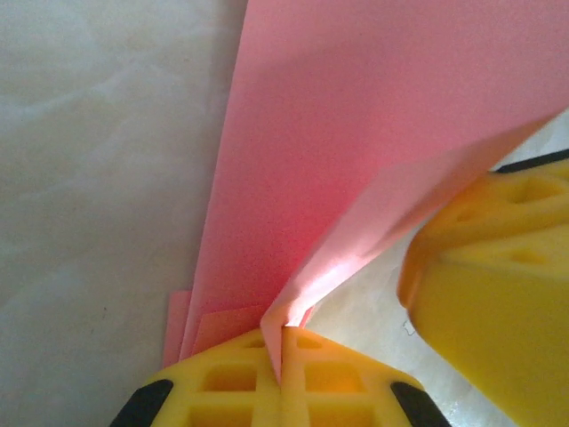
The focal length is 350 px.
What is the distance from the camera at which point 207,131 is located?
0.079 meters

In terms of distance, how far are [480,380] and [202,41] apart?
0.274ft

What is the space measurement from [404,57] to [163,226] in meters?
0.078

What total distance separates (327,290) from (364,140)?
0.043 m

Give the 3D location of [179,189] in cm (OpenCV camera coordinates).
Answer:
(-2.2, -0.6, 7.7)

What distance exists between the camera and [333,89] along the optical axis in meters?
0.088

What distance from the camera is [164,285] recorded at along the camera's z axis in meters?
0.077

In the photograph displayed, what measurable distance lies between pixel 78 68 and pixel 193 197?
3.3 cm

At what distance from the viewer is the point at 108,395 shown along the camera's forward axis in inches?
2.87

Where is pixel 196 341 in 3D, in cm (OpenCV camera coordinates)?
(-1.9, 2.9, 8.1)

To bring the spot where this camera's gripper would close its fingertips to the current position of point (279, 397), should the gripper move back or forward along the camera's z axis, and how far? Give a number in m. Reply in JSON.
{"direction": "back", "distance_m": 0.035}

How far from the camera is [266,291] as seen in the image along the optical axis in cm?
8.7

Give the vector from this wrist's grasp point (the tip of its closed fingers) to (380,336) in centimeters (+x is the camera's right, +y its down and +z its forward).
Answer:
(3.5, 0.8, 2.9)

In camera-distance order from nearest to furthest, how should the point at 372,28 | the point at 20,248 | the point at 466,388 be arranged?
the point at 20,248 < the point at 372,28 < the point at 466,388

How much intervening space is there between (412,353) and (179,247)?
0.344 feet

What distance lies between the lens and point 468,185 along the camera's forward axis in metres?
0.082

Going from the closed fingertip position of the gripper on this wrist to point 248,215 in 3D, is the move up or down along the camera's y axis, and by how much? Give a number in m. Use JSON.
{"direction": "up", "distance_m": 0.034}

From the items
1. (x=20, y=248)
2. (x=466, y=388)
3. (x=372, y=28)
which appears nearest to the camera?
(x=20, y=248)

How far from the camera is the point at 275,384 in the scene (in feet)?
0.205

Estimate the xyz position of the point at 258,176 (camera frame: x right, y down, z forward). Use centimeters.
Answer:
(-0.5, -0.9, 8.3)

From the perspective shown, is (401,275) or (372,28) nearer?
(401,275)

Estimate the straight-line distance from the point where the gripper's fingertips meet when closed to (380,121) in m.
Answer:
0.066

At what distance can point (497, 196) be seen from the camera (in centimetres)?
7.4

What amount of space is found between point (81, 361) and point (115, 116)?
0.161ft

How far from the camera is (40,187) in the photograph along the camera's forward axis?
62 millimetres

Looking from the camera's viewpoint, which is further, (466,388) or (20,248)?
(466,388)
